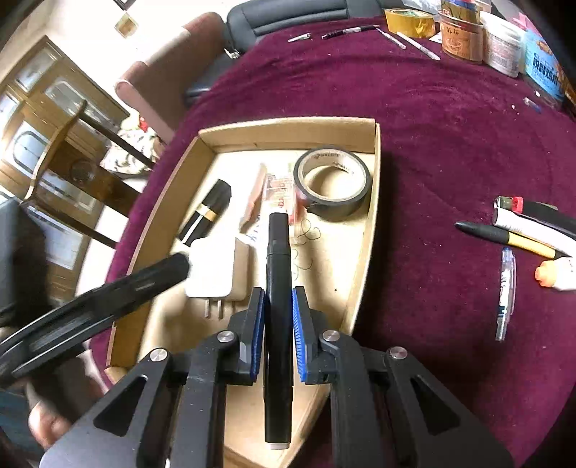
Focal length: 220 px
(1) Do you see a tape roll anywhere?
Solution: yes
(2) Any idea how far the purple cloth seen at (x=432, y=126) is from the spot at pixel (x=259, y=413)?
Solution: 11.7 inches
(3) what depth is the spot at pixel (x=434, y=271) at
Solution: 4.9 inches
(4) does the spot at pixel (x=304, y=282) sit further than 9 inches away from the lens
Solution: no
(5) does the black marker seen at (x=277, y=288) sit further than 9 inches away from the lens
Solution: no
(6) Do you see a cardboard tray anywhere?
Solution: yes
